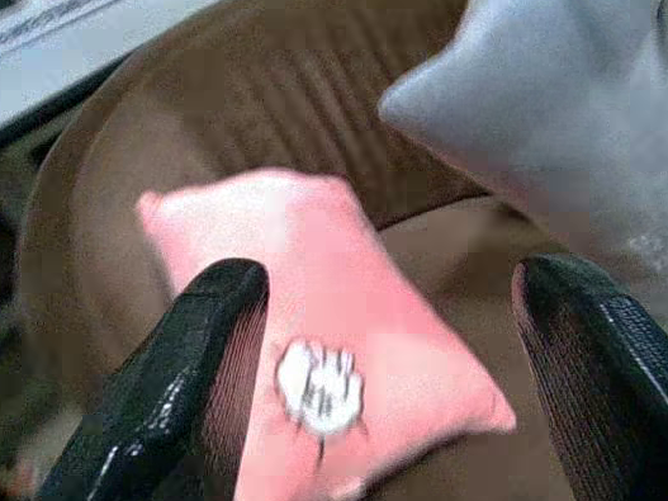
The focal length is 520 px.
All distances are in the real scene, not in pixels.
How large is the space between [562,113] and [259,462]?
355 millimetres

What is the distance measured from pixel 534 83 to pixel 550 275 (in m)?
0.30

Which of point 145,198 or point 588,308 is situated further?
point 145,198

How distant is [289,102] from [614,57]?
18.18 inches

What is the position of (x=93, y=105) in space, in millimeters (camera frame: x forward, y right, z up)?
(677, -313, 188)

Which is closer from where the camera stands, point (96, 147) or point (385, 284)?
point (385, 284)

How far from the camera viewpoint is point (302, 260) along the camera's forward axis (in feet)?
1.76

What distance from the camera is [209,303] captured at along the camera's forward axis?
0.08 meters

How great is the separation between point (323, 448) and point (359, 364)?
78 mm

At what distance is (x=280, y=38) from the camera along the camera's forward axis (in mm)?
717

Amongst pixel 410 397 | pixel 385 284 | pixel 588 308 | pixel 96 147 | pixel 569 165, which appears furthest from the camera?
pixel 96 147

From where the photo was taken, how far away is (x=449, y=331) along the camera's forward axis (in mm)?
548

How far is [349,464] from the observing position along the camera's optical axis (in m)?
0.43

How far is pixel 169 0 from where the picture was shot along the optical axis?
0.90 metres

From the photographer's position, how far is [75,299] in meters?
0.55

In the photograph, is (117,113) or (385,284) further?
(117,113)

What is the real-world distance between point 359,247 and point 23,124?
47.6cm

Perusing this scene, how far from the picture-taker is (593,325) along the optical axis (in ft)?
0.24

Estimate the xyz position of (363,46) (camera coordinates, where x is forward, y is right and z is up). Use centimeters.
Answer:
(72.7, 4.2, 29.0)

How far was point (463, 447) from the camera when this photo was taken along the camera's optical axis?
526mm

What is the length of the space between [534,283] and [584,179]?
34.5cm

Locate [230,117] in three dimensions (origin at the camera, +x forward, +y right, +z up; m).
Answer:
(0.703, -0.140, 0.180)

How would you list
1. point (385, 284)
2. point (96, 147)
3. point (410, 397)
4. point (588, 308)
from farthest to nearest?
point (96, 147) → point (385, 284) → point (410, 397) → point (588, 308)
